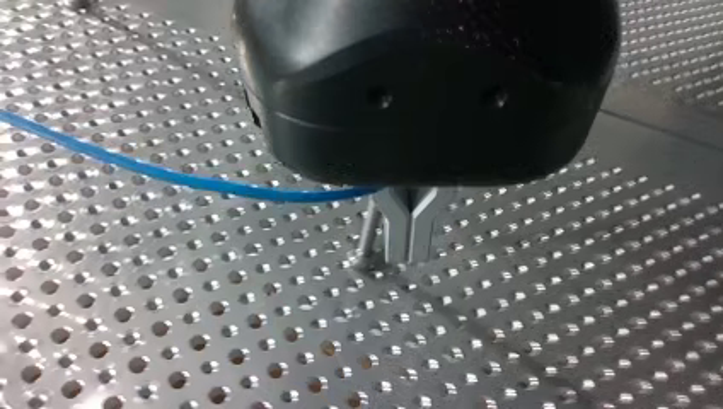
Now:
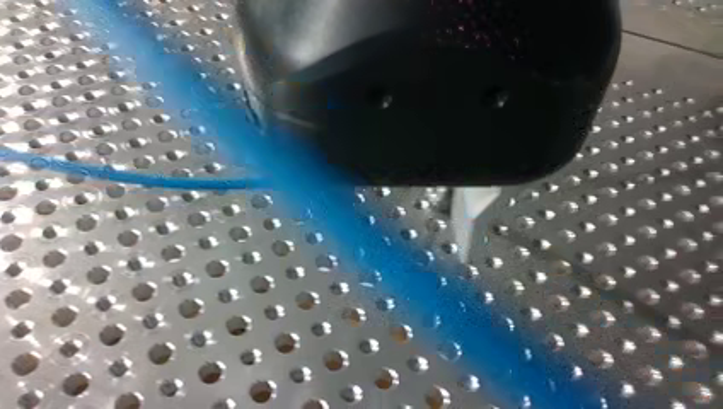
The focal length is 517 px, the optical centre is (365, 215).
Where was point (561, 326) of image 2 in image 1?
[450, 375]
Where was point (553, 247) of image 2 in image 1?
[452, 304]
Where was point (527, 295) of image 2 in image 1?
[425, 348]
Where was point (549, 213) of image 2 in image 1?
[453, 272]
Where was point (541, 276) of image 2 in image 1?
[438, 331]
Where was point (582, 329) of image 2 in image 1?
[466, 379]
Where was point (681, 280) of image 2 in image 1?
[558, 333]
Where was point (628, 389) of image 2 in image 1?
out of view
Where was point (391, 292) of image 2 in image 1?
[308, 347]
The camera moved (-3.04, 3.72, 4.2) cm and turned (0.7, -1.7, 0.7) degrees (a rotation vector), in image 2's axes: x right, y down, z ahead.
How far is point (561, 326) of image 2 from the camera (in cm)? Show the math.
Same point in image 1: (450, 375)
Lens distortion: small
With the camera's turn undone = (450, 375) rotated by (-0.7, 1.7, -0.7) degrees = (468, 382)
Parallax in x = 468 - 561 = -93 px
Pixels from centre = 468 - 365 = 103 px
Depth = (focal length * move right - pixels from centre * move ahead) / parallax = (517 * (-3.04) - 103 * 4.2) / (-93) = (-1571.68 - 432.6) / (-93) = -2004.28 / (-93) = 21.6 cm
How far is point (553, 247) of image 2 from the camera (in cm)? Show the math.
Same point in image 1: (452, 304)
Lens distortion: small
With the camera's turn undone = (452, 304) rotated by (-0.7, 1.7, -0.7) degrees = (469, 310)
Parallax in x = 469 - 553 = -84 px
Pixels from centre = 469 - 365 = 104 px
Depth = (focal length * move right - pixels from centre * move ahead) / parallax = (517 * (-3.04) - 104 * 4.2) / (-84) = (-1571.68 - 436.8) / (-84) = -2008.48 / (-84) = 23.9 cm
